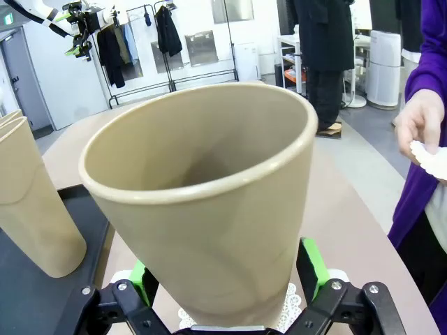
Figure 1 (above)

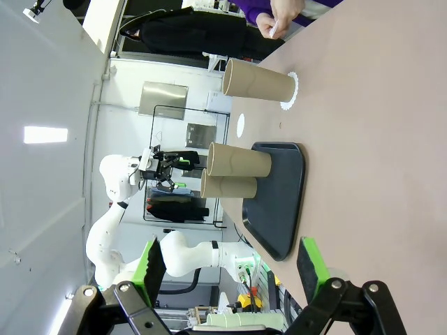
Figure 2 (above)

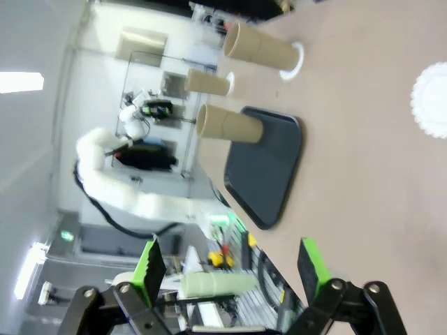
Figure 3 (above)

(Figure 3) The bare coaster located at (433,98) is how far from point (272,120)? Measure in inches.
15.5 inches

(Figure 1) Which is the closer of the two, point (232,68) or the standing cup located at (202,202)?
the standing cup located at (202,202)

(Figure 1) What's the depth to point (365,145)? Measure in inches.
73.5 inches

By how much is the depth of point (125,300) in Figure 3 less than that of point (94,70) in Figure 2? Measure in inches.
126.7 inches

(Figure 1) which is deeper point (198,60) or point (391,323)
point (198,60)

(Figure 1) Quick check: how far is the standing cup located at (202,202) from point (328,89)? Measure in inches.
79.5 inches

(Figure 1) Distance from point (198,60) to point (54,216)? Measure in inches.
145.8 inches

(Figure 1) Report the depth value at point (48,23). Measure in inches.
21.2 inches

